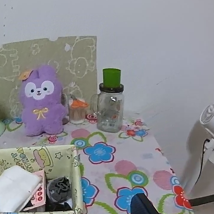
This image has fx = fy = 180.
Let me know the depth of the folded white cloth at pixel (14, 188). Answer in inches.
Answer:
Estimated at 9.2 in.
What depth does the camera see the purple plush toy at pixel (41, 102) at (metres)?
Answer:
Maybe 0.514 m.
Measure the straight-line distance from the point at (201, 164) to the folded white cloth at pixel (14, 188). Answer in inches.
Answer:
Around 27.7 in, point to point.
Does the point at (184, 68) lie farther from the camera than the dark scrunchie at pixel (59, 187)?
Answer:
Yes
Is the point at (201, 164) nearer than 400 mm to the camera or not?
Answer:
No
